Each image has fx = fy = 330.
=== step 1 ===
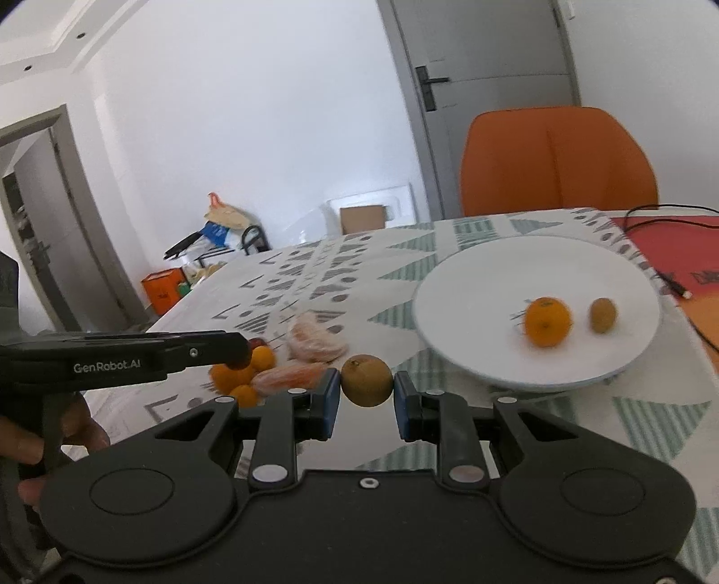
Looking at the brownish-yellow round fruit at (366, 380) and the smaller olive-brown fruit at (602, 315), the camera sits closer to the brownish-yellow round fruit.
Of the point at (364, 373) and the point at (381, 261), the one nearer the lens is the point at (364, 373).
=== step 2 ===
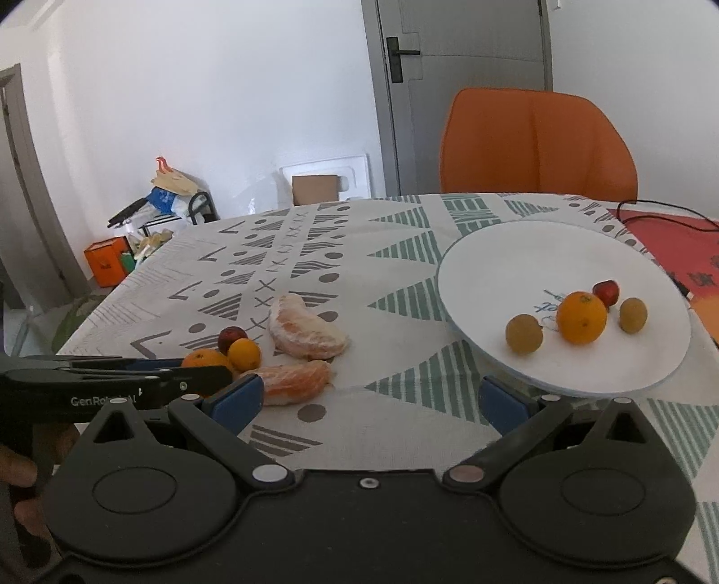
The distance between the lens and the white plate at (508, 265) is 275 mm.
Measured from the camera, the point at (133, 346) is 273 mm away.
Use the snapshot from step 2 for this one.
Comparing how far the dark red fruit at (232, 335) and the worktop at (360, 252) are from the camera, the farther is the worktop.
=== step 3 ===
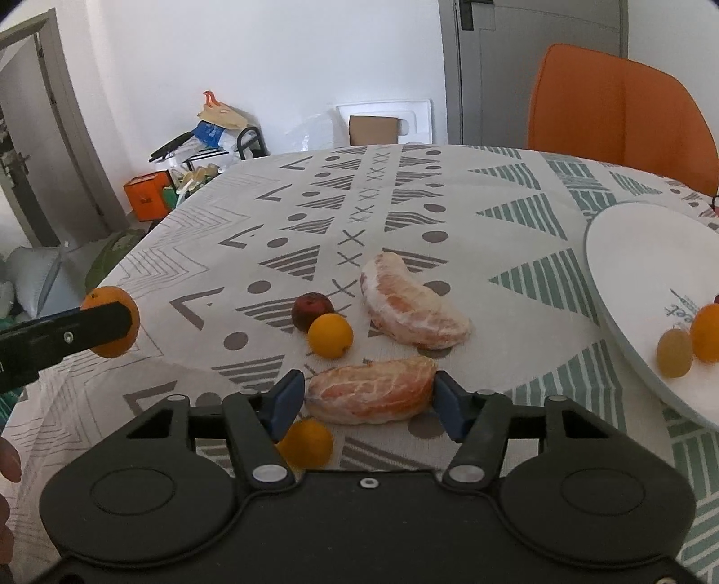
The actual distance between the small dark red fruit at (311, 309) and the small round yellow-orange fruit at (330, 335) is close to 24 mm.
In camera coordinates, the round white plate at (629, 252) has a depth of 189 mm.
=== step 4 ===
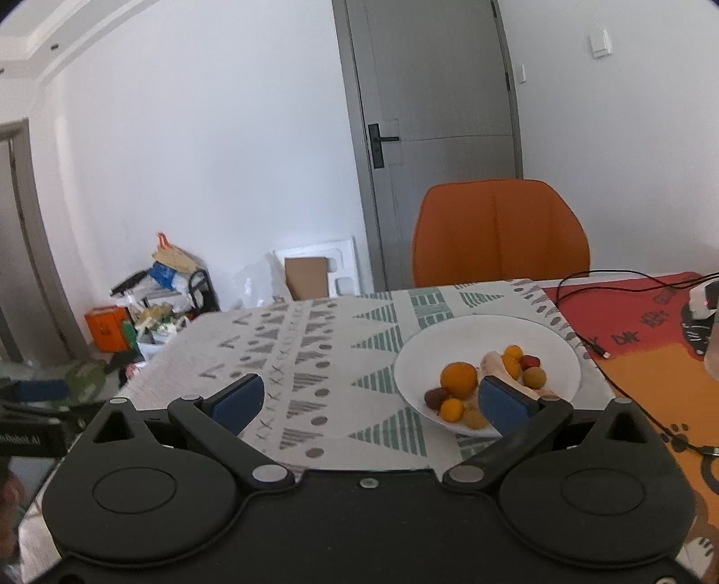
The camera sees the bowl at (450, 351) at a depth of 403 mm.
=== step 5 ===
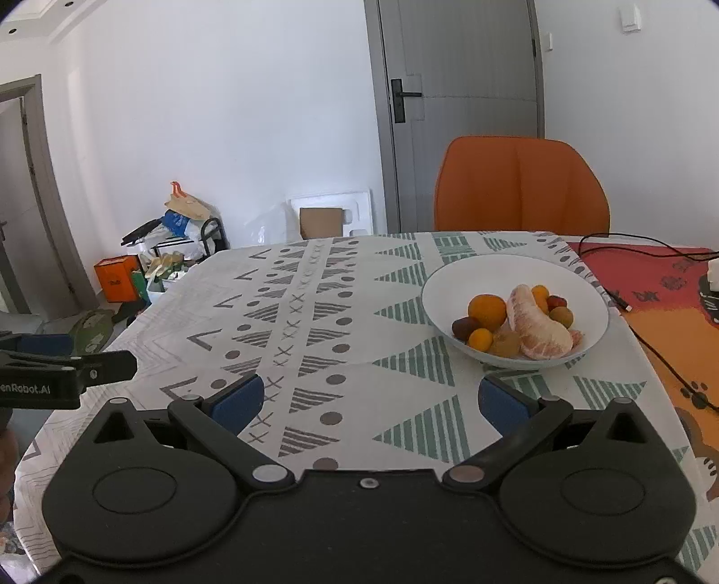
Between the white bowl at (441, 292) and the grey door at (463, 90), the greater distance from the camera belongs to the grey door.
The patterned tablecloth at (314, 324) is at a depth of 392 mm.
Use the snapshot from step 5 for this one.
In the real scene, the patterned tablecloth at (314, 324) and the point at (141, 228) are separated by 2010 mm, point to point.
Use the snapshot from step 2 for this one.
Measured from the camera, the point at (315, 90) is 1380 mm away.
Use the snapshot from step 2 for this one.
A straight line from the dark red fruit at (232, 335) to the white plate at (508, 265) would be 238 mm long.
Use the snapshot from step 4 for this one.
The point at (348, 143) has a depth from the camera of 1594 mm.
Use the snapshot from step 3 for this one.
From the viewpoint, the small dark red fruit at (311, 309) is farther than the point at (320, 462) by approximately 68 mm.
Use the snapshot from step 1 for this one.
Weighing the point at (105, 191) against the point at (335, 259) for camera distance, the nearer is the point at (335, 259).
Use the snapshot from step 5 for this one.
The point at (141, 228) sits 1760 mm from the camera.
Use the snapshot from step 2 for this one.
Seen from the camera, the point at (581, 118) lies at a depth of 571 mm.
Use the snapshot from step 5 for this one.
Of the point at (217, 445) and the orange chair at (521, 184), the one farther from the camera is the orange chair at (521, 184).
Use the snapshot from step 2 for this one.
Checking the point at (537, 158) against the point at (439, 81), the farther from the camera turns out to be the point at (439, 81).
